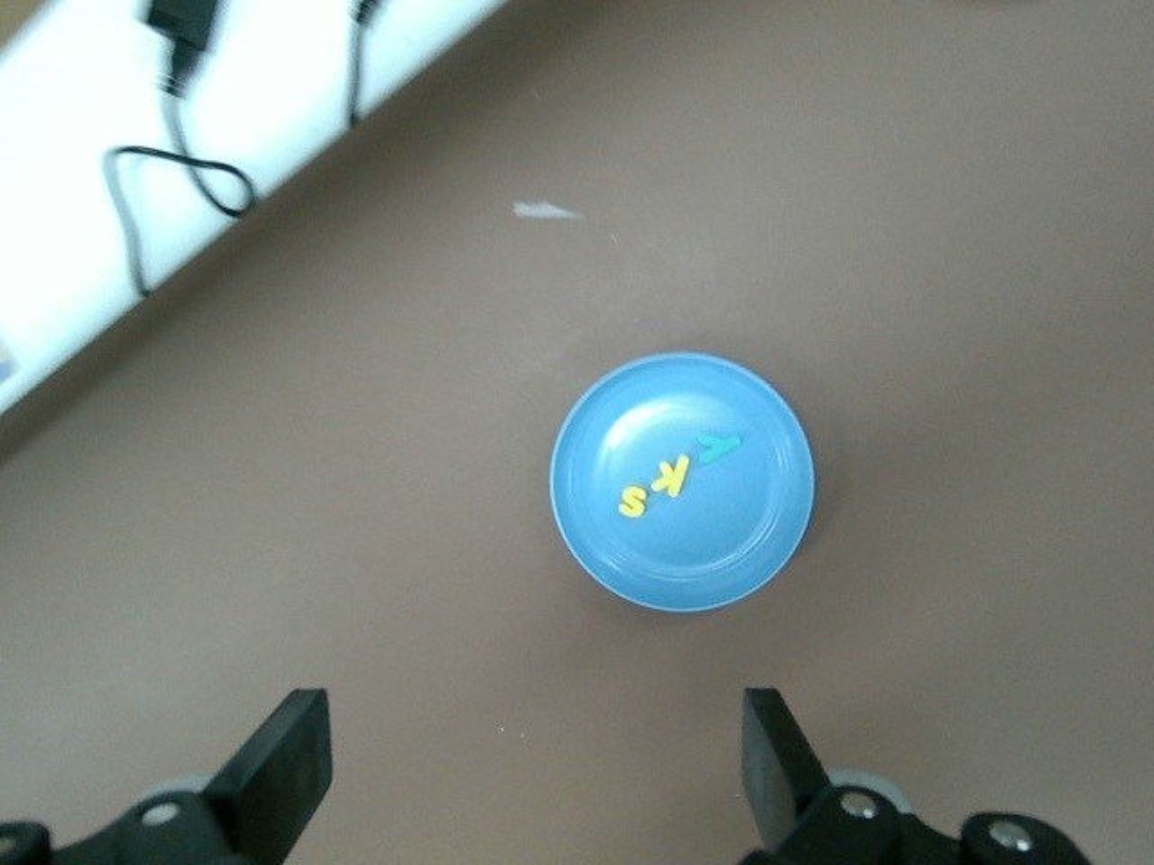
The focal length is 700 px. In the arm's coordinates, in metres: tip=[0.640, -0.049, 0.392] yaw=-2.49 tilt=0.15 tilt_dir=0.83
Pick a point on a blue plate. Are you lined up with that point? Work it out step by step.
Blue plate: at (682, 460)
Spot straight below the gripper: (645, 462)
Offset right in the picture ≈ 0.029 m
Offset up in the picture ≈ 0.002 m
Picture right, in the arm's axes = (cos(yaw), sin(yaw)) = (cos(-2.49), sin(-2.49)) = (-0.795, -0.606)
Picture up, in the arm's axes = (-sin(yaw), cos(yaw)) = (0.606, -0.795)
Move = offset right × picture right + offset up × picture up = 0.029 × (-0.795, -0.606) + 0.002 × (0.606, -0.795) = (-0.022, -0.019) m
Goal = tip + move = (0.640, -0.049) + (-0.022, -0.019) = (0.618, -0.068) m
Distance to move = √((-0.022)² + (-0.019)²) = 0.029 m
Lined up (within 0.02 m)? 0.029 ≥ 0.02, so no
